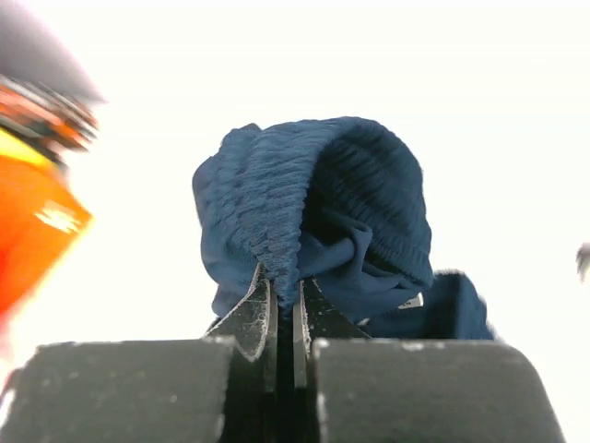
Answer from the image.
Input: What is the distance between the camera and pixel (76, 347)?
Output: The camera is 0.035 meters from pixel (76, 347).
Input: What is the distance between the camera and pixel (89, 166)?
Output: The camera is 0.521 meters from pixel (89, 166).
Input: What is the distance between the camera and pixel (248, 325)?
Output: The camera is 0.086 meters from pixel (248, 325).
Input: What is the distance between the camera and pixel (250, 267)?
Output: The camera is 0.138 meters from pixel (250, 267).
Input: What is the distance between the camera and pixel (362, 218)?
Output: The camera is 0.167 meters from pixel (362, 218).
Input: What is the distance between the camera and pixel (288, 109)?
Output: The camera is 0.400 meters from pixel (288, 109).
